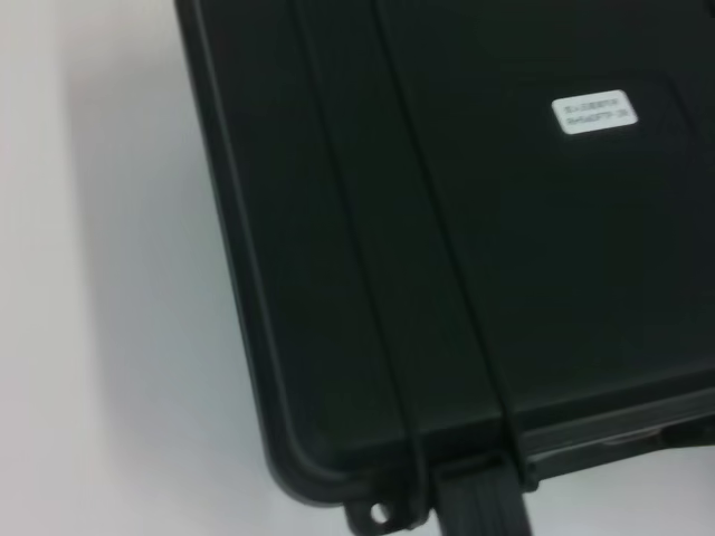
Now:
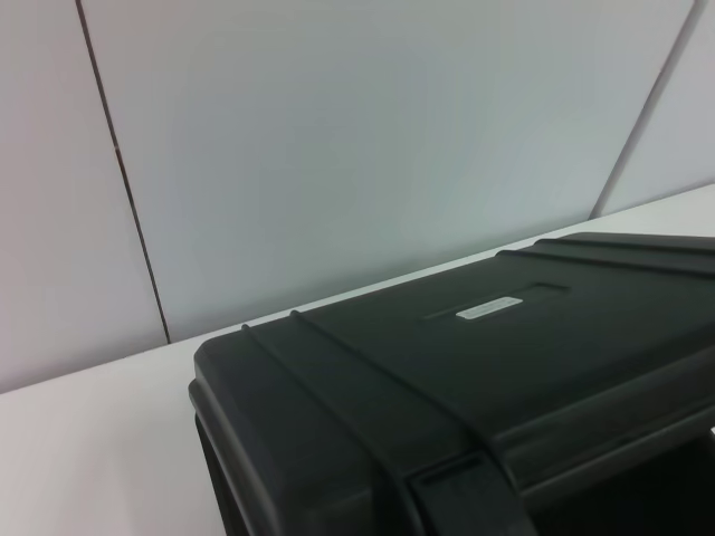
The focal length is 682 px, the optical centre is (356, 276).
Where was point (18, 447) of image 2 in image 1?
out of view
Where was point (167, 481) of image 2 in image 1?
[145, 119]
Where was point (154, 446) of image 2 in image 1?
[133, 75]
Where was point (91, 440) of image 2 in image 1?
[50, 52]
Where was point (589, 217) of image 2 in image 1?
out of view
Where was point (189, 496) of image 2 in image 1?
[172, 140]
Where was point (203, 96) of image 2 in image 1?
out of view
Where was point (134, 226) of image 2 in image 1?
out of view
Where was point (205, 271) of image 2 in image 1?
out of view
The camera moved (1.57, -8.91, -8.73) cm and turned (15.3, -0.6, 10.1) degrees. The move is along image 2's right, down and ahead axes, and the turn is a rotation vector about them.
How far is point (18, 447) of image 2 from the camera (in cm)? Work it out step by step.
Match in image 1: out of view, so can't triangulate
Depth by eye ≈ 40.8 cm
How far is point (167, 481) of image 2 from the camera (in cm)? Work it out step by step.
Match in image 1: (145, 119)
Lens distortion: small
With the camera's turn undone = (145, 119) rotated by (-15.3, 0.6, -10.1) degrees = (149, 341)
Disparity in y = 341 − 481 = -140 px
Pixels from centre = 341 − 276 = 65 px
Depth = (focal length × move down − pixels from centre × move ahead) / disparity = (682 × (-8.91) − 65 × (-8.73)) / (-140) = (-6076.62 − (-567.45)) / (-140) = -5509.17 / (-140) = 39.4 cm
